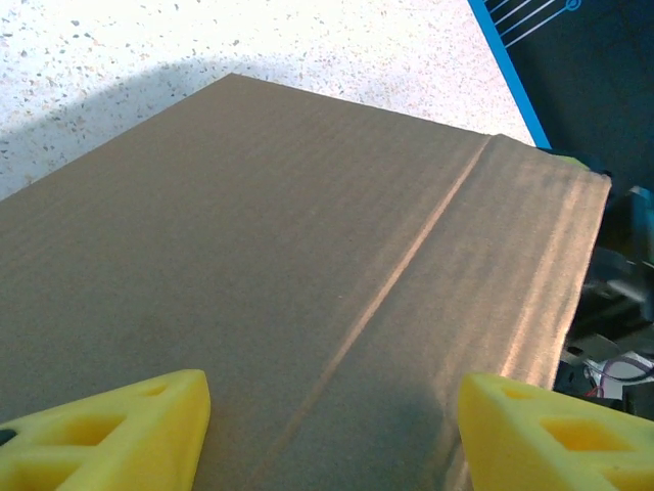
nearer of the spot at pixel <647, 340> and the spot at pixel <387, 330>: The spot at pixel <387, 330>
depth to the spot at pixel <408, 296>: 0.122 m
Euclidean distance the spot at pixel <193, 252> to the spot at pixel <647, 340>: 0.199 m
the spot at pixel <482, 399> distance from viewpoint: 0.079 m
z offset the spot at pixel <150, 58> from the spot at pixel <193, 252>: 0.130 m
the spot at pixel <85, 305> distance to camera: 0.123 m
